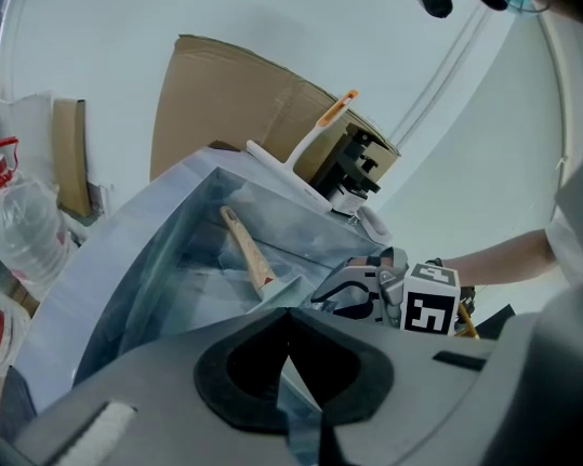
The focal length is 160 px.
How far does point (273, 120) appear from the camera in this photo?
319 millimetres

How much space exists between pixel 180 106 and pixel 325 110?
34.3 cm

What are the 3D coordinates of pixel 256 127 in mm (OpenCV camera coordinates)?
(-77, -242, 327)

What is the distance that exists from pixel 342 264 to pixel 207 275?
22.2 centimetres

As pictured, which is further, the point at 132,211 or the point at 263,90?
the point at 263,90

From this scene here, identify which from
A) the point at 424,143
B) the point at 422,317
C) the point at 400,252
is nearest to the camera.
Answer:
the point at 422,317

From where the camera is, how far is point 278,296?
0.28 m

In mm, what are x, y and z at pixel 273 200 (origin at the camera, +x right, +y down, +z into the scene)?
(-34, -61, 299)

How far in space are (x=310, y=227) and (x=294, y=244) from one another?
0.06m

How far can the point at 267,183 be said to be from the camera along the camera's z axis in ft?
0.97

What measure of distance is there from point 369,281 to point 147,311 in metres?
0.29

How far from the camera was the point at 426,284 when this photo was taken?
0.14m

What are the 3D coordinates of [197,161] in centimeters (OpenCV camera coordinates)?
(-15.2, -11.6, 22.8)

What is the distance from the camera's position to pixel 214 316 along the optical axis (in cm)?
21.2

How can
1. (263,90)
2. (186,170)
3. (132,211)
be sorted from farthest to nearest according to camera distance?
(263,90) > (186,170) > (132,211)

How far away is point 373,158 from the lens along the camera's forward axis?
370mm

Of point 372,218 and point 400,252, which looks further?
point 372,218

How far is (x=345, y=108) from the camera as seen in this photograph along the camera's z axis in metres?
0.29

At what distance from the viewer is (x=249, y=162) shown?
31.8 centimetres

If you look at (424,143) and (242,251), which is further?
(424,143)

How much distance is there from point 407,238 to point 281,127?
585mm

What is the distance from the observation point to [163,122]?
0.30 meters

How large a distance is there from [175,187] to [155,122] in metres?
0.34
